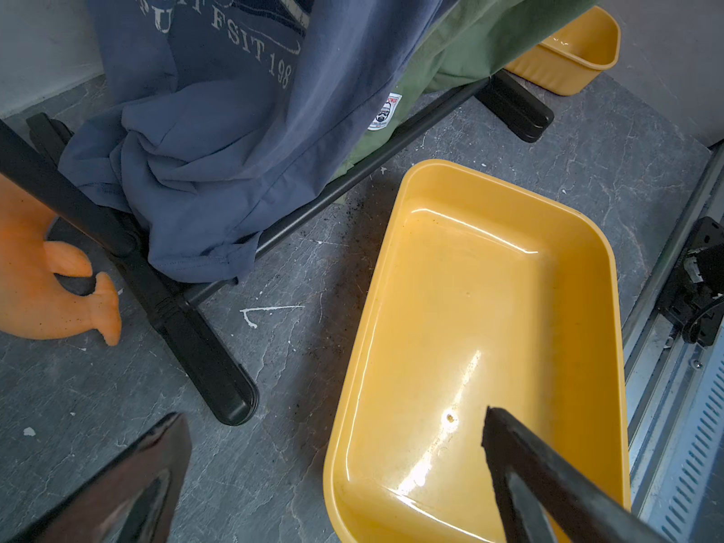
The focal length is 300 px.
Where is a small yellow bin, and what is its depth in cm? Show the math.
Pixel: (566, 61)
Endpoints: (535, 83), (619, 26)
Size in pixels = √((619 − 535)² + (83 − 26)²) = 102 px
Physical size ≈ 16.6 cm
Depth = focal length × physical size / size in pixels = 300 × 16.6 / 102 = 48.8 cm
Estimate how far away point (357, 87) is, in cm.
21.8
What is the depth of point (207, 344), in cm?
27.6
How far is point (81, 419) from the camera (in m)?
0.28
